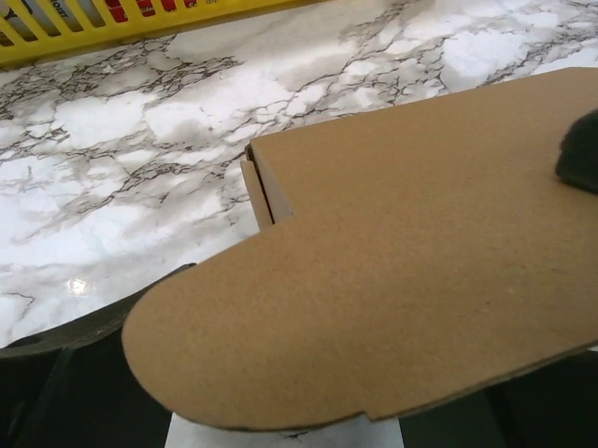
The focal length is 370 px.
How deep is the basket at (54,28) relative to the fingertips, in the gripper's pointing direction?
about 16.5 centimetres

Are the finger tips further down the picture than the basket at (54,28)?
yes

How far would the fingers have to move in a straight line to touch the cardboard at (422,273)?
about 8.9 centimetres

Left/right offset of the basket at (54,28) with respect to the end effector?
left: 15.1 centimetres

